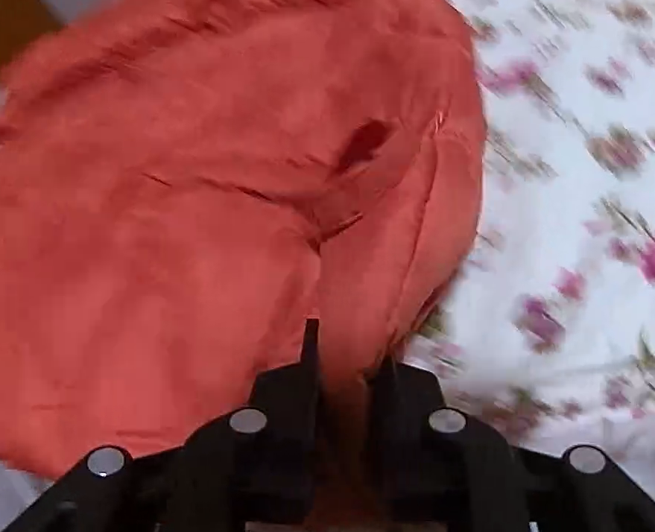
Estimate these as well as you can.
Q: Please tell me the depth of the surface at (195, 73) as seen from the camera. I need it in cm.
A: 26.8cm or so.
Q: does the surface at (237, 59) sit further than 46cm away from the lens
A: No.
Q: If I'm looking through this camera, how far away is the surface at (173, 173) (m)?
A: Roughly 0.224m.
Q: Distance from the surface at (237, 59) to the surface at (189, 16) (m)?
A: Roughly 0.082m in a straight line.
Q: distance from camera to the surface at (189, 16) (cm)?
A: It's about 29.7cm away.
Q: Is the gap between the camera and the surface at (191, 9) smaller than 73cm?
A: Yes.
